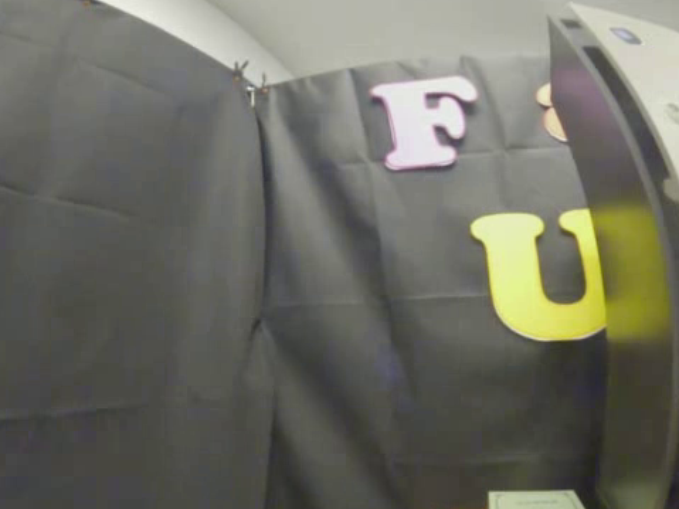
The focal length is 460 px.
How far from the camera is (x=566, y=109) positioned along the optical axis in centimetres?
82.0

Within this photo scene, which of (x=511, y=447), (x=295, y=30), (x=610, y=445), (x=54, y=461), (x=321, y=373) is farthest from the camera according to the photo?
(x=295, y=30)

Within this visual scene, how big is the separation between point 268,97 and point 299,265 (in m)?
0.731

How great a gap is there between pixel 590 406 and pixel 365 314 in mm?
629

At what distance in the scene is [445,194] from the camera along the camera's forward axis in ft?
3.940

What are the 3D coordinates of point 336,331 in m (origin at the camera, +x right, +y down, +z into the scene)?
(-0.005, 0.223, 1.159)

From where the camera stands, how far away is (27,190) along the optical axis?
2.068 ft

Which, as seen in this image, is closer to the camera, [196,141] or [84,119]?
[84,119]

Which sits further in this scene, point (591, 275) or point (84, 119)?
point (591, 275)

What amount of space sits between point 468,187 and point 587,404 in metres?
0.676

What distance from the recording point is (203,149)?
1.167 meters

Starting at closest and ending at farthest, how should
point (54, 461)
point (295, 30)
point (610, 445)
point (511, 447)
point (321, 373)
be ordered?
point (54, 461) < point (610, 445) < point (511, 447) < point (321, 373) < point (295, 30)

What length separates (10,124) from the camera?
2.034 ft

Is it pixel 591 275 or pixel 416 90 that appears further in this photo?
pixel 416 90

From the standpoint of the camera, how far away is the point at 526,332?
1000 millimetres

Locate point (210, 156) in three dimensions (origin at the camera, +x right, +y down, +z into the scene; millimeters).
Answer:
(-333, -316, 1187)

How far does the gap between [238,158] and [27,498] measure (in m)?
1.145

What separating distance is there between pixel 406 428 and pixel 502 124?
98.5cm

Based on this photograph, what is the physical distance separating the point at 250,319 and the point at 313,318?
169mm

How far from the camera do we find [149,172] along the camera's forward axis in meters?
0.941

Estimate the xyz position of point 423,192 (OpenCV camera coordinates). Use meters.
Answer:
(0.232, -0.198, 1.221)

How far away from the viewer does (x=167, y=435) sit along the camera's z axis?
781mm

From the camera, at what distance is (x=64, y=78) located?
76.1cm
